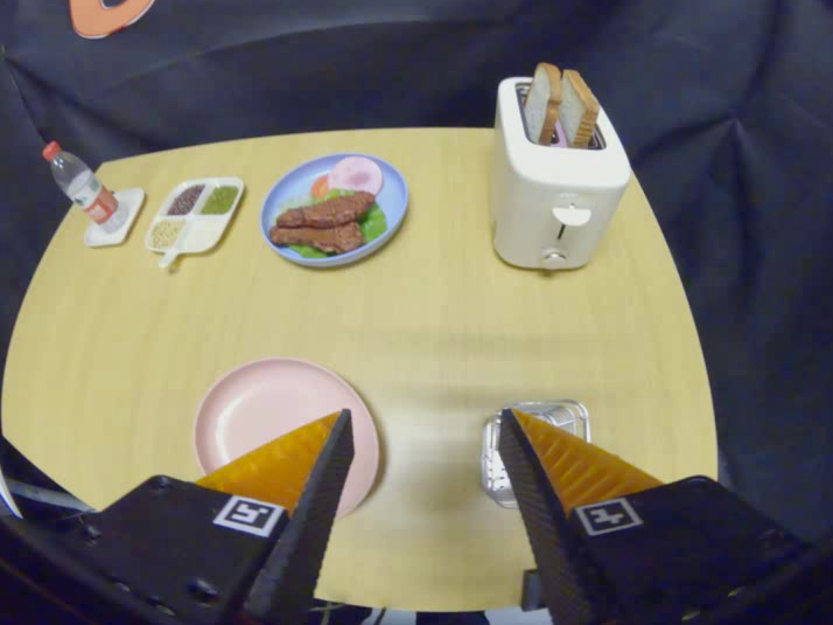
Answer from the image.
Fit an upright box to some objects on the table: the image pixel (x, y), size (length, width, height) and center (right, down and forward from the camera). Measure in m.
1. white toaster: [552, 207], [0.163, 0.133, 0.172], [0.144, -0.138, 0.390] m

